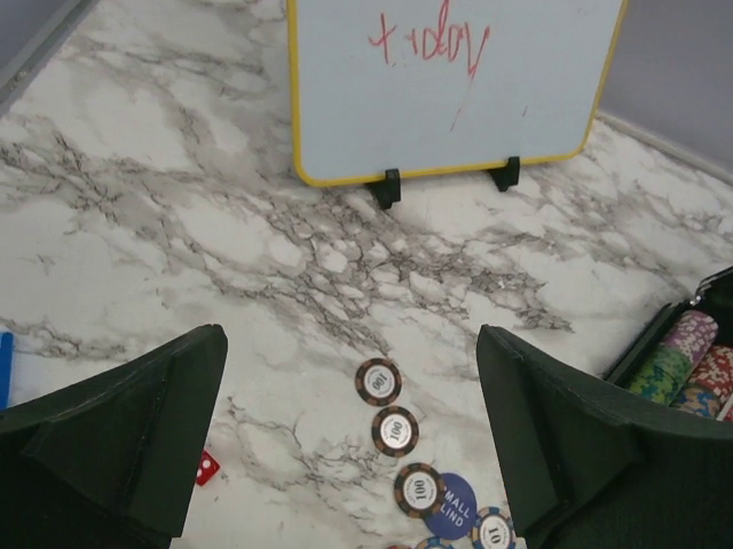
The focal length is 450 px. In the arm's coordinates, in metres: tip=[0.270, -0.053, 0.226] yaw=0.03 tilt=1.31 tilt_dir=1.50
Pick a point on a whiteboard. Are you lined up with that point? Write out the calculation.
Whiteboard: at (414, 86)
Going straight down, the gripper lands at: (265, 416)
Error right in the picture ≈ 0.092 m
Error up in the picture ≈ 0.272 m
Picture right, in the arm's axes = (cos(yaw), sin(yaw)) = (cos(0.03), sin(0.03)) = (1.000, 0.030)
Picture up, in the arm's axes = (-sin(yaw), cos(yaw)) = (-0.030, 1.000)
Move = error right × picture right + error up × picture up = 0.092 × (1.000, 0.030) + 0.272 × (-0.030, 1.000) = (0.084, 0.275) m
New position = tip + move = (0.270, -0.053) + (0.084, 0.275) = (0.354, 0.222) m
Distance to move = √(0.084² + 0.275²) = 0.288 m
Lined up (within 0.02 m)? 0.288 ≥ 0.02, so no
